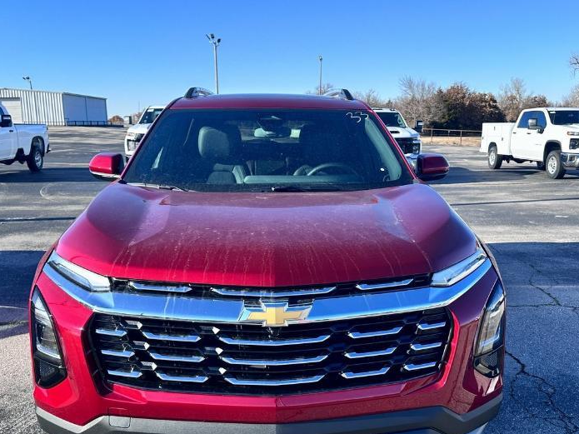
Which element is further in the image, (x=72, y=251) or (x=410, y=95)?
(x=410, y=95)

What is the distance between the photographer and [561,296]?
5783 mm

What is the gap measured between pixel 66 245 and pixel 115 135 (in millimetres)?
55190

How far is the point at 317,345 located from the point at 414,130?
16.5 m

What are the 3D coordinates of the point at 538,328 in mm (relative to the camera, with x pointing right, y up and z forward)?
(2039, -913, 4860)

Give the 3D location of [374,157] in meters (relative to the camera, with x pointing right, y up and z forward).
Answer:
(0.55, 0.38, 3.92)

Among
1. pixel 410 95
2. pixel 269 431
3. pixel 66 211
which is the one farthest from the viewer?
pixel 410 95

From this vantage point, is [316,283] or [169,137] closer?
[316,283]

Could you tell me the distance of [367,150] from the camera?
156 inches

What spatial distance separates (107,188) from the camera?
3.52 metres

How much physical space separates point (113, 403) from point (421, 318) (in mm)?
1192

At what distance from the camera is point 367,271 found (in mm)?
2242

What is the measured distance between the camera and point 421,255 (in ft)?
7.78

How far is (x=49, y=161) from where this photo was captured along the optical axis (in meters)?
25.0

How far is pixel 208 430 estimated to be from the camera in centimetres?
213

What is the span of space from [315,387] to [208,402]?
39 cm

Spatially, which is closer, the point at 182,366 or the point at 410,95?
the point at 182,366

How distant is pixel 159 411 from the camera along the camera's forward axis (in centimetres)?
217

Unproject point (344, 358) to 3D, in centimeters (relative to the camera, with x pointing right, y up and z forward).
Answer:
(20, -53, 221)

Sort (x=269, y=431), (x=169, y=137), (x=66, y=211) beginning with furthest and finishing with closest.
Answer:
(x=66, y=211)
(x=169, y=137)
(x=269, y=431)

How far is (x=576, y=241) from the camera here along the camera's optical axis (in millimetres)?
8432

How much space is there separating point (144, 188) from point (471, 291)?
1.92 meters

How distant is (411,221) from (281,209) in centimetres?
62
